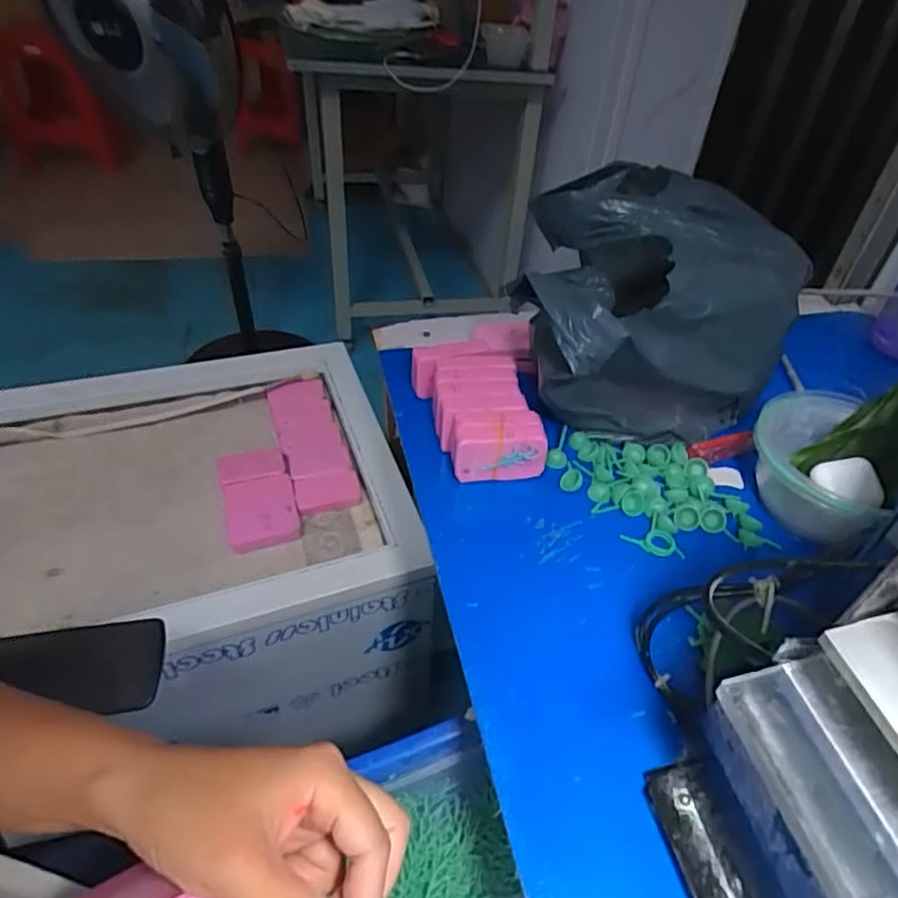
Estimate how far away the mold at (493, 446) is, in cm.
49.8
